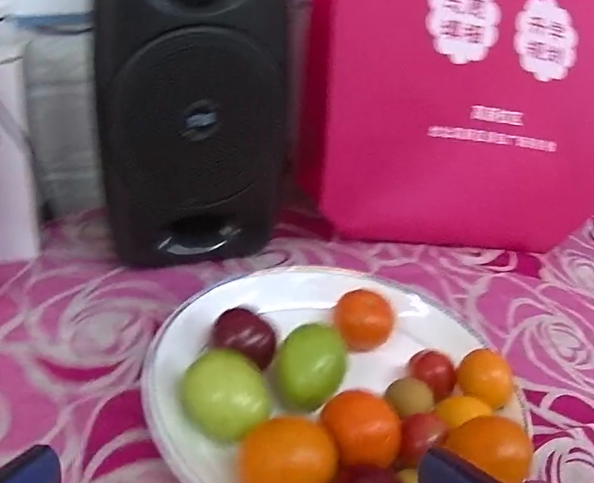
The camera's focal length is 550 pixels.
Question: Depth to the spot at (592, 51), please. I need it in cm.
Answer: The depth is 42.1 cm.

Question: Compute the depth of the spot at (204, 381) in camera coordinates. I need it in cm.
Answer: The spot at (204, 381) sits about 24.5 cm away.

Question: Please compare the spot at (104, 98) and the spot at (467, 201) and say which is nearer to the camera.
Answer: The spot at (104, 98), I think.

Question: How much more distant than the spot at (198, 338) is the spot at (372, 51), in cm?
Answer: 6.4 cm, approximately.

Question: What is the depth value of the spot at (378, 314), in cm?
Answer: Around 32.1 cm.

